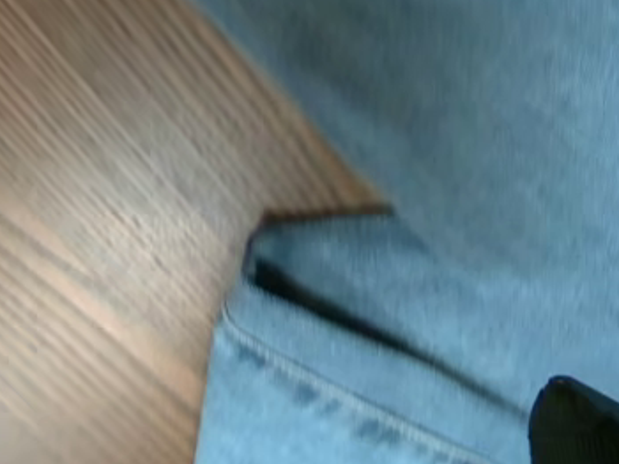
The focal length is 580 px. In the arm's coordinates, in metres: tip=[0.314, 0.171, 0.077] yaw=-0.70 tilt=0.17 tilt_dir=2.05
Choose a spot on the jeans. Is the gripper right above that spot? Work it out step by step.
Jeans: pixel (540, 39)
Where the gripper would land: (306, 200)
Error right in the picture: about 0.058 m
Error up in the picture: about 0.049 m
Picture right, in the arm's axes = (cos(yaw), sin(yaw)) = (cos(-0.70), sin(-0.70)) = (0.765, -0.644)
Picture up, in the arm's axes = (-sin(yaw), cos(yaw)) = (0.644, 0.765)
Move = error right * picture right + error up * picture up = 0.058 * (0.765, -0.644) + 0.049 * (0.644, 0.765) = (0.076, 0.000) m
Goal = tip + move = (0.314, 0.171) + (0.076, 0.000) = (0.390, 0.171) m
Distance to move = sqrt(0.076^2 + 0.000^2) = 0.076 m
Lined up (within 0.02 m)? 0.076 >= 0.02, so no
